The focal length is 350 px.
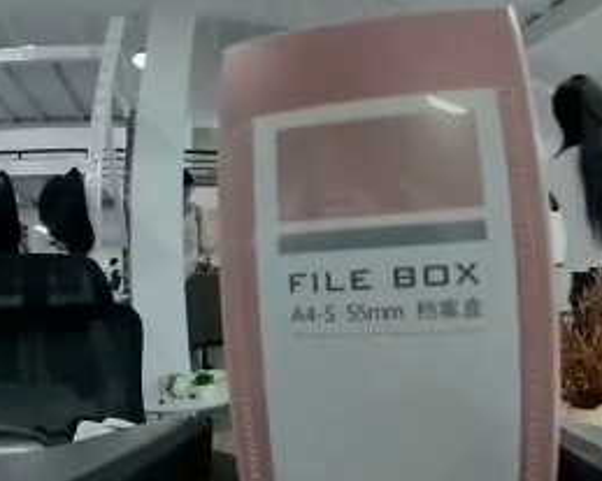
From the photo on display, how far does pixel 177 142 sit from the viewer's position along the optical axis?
1.640m

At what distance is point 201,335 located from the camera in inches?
75.13

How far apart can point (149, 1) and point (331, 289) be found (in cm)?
229.0

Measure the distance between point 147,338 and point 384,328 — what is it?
1731 millimetres

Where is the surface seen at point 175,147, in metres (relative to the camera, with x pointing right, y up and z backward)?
(-0.599, 0.435, -1.635)

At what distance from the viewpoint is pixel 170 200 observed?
1614 mm

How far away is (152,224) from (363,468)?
168.3 cm

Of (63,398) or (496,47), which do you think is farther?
(63,398)

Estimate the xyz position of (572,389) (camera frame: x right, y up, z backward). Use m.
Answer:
(0.332, -0.189, -0.338)

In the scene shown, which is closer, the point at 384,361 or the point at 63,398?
the point at 384,361

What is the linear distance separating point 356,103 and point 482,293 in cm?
3.7

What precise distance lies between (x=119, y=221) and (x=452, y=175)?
174.1 cm

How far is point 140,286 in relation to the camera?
5.123 ft

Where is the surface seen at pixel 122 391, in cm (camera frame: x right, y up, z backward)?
(-47.5, -38.7, -85.2)

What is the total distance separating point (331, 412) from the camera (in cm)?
5.3

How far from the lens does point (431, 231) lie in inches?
2.04

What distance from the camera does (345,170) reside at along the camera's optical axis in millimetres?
56

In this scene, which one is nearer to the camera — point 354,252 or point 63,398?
point 354,252

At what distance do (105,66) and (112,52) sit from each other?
0.060 metres

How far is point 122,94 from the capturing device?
145.9 centimetres

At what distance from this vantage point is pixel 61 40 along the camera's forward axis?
1.920 metres
